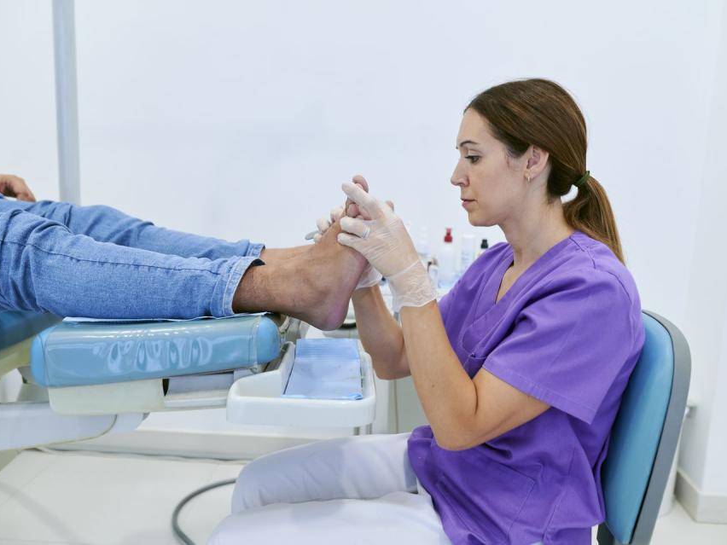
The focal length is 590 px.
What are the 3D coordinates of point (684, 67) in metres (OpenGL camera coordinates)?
(0.99, 0.63, -1.80)

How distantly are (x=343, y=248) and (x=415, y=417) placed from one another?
1071 millimetres

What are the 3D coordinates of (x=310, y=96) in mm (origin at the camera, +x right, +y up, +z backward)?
(-173, 572, -1917)

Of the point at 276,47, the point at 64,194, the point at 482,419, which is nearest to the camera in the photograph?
the point at 482,419

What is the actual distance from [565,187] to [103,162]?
1.59m

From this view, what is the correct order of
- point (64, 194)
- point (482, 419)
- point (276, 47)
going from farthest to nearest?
1. point (276, 47)
2. point (64, 194)
3. point (482, 419)

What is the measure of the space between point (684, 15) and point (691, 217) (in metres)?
0.62

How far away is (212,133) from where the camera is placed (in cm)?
195

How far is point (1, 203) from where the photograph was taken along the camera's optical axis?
119 cm

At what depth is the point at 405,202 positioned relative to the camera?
196cm

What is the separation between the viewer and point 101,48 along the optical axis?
1.92m

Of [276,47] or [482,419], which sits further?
[276,47]

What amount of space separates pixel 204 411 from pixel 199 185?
800 millimetres

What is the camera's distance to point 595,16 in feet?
5.92

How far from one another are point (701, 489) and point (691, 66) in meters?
1.29

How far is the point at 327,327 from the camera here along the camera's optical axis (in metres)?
1.02

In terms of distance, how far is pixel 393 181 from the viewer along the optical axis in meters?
1.95

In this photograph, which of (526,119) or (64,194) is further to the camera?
(64,194)

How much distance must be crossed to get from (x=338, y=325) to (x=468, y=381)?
308 mm

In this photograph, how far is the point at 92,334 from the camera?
0.80 meters

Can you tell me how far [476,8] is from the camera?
72.4 inches

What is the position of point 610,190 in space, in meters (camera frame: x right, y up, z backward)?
(0.80, 0.26, -1.88)

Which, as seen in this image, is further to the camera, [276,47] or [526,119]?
[276,47]
